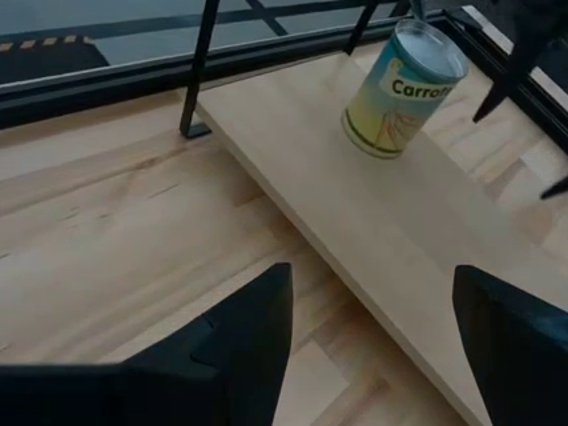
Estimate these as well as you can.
How far does pixel column 162, row 67 lie from the point of view of this shot?
approximately 0.398 m
Distance from camera to pixel column 447, row 176: does it exceed 1 m? (yes/no)
no
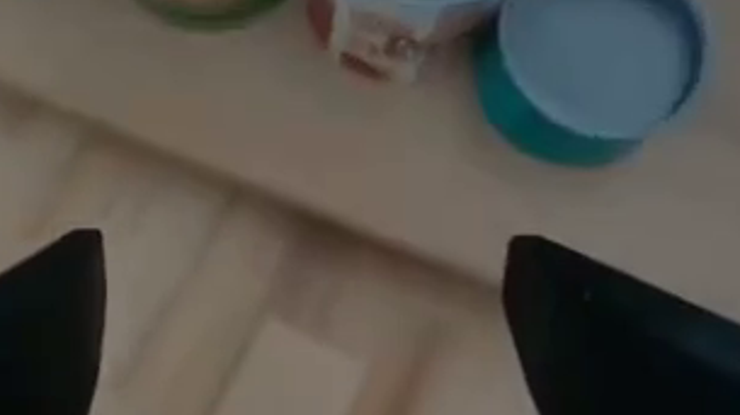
How far does pixel column 340, row 365 lie from the point of view of this shot?
approximately 0.293 m
Distance from camera to pixel column 588, row 25: does it exceed 0.5 m? (yes/no)
no
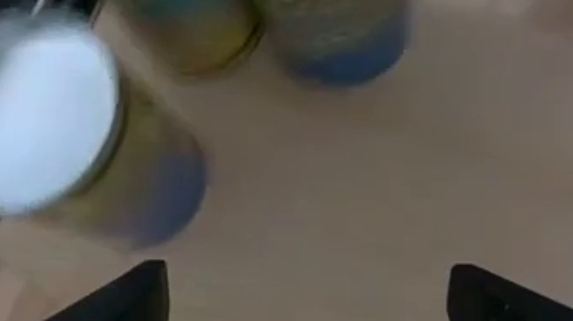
How far does pixel column 426, row 152 lie from the point of view of this shot?
approximately 0.249 m
Distance from camera to pixel column 130, row 296: does it exceed 0.1 m? (yes/no)
no
